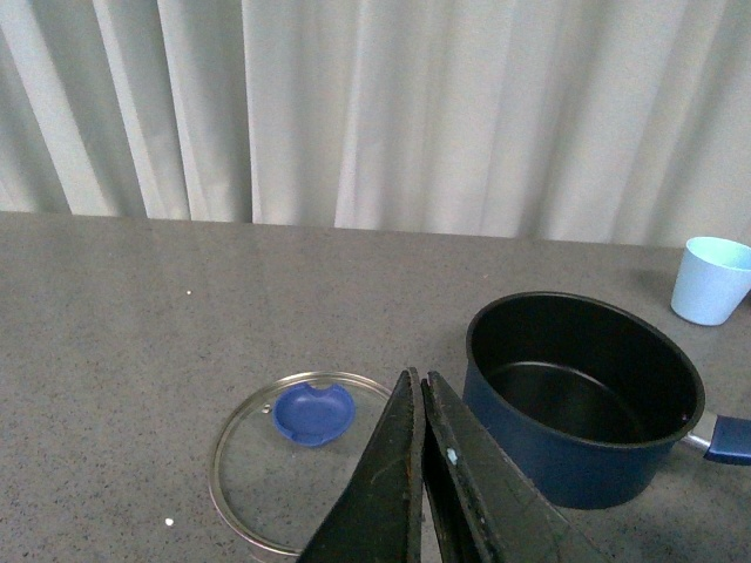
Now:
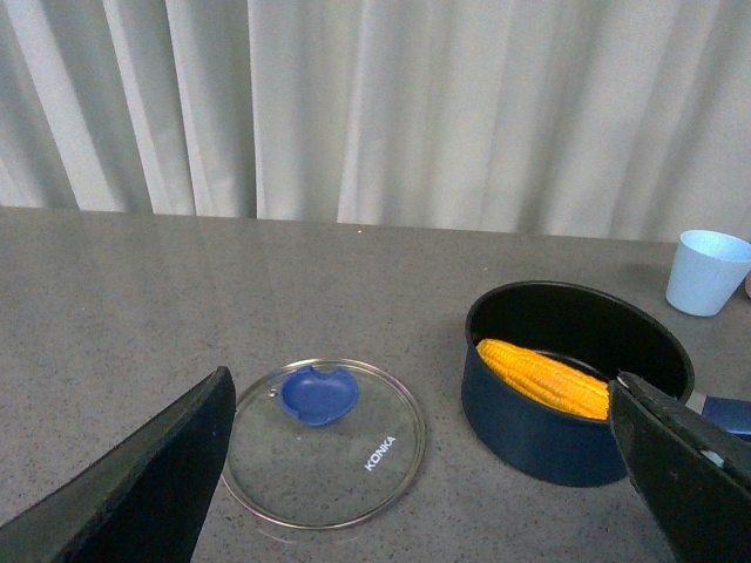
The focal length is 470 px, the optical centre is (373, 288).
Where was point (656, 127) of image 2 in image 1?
[660, 130]
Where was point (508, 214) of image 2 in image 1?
[509, 218]
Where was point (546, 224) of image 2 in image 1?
[547, 229]
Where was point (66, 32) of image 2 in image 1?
[56, 33]
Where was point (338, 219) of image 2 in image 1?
[335, 224]
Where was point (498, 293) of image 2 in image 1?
[499, 305]
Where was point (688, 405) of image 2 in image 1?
[697, 430]
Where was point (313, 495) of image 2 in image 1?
[308, 518]
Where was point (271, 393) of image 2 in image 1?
[265, 409]
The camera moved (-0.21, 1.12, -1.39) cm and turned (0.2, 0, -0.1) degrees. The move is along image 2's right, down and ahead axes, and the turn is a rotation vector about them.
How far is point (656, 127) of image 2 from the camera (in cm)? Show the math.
In image 1: (660, 130)
Lens distortion: small
Without the rotation = (660, 130) rotated by (-0.2, 0, 0.1) degrees = (660, 132)
Shift in y = 132 - 127 = 5 px, too small to triangulate
Depth by eye ≈ 63.7 cm
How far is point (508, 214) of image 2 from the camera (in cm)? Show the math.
In image 1: (509, 218)
Lens distortion: small
Without the rotation = (509, 218) rotated by (-0.2, 0, 0.1) degrees = (509, 220)
Shift in y = 220 - 214 = 6 px, too small to triangulate
Depth by eye ≈ 71.0 cm
